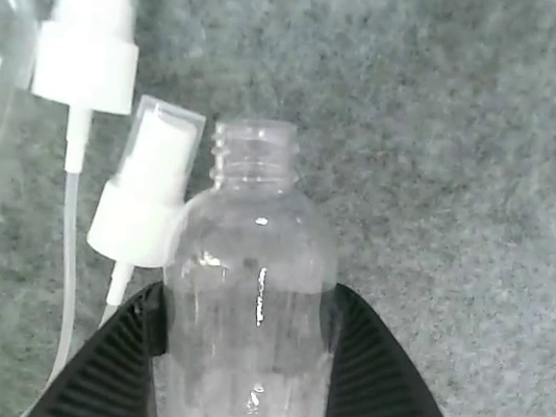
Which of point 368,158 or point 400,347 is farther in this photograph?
point 368,158

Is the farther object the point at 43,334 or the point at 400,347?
the point at 43,334

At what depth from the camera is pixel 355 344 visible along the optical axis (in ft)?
0.349

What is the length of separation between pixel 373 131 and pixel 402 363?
72 millimetres

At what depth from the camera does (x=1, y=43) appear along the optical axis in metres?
0.127

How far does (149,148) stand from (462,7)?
0.098m

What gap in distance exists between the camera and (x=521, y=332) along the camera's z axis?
0.557 ft

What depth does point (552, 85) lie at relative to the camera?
0.484ft

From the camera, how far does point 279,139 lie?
0.384 ft

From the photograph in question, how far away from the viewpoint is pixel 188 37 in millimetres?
132

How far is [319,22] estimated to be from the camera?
13.5 centimetres

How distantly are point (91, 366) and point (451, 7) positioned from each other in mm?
133

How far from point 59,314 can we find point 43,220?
31 mm

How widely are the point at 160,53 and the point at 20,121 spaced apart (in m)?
0.044

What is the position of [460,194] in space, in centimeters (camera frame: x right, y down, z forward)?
(5.9, -0.4, 15.3)

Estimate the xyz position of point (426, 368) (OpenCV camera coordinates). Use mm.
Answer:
(53, 58, 169)

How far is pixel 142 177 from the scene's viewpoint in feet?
0.410

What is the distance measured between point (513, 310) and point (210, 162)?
0.117m

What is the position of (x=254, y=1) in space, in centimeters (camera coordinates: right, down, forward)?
(-0.6, -5.7, 13.1)

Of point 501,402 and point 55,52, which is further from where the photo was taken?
point 501,402

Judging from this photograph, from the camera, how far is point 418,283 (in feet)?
0.523
